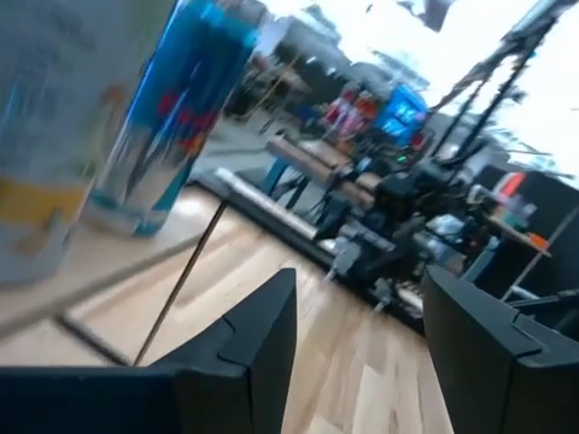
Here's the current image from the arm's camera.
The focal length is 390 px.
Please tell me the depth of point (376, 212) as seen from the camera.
57.3 cm.
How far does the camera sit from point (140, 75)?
15.1 cm.
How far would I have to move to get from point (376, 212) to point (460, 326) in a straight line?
50.6 cm.
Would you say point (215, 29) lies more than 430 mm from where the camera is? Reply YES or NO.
NO.
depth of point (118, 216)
22.7 cm.
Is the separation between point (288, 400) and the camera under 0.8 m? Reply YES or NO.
YES.
